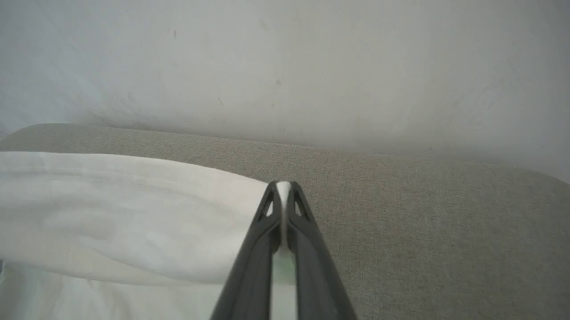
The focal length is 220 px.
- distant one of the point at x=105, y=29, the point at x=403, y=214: the point at x=105, y=29
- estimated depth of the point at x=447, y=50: 26cm
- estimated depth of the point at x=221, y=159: 34cm
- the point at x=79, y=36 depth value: 36cm
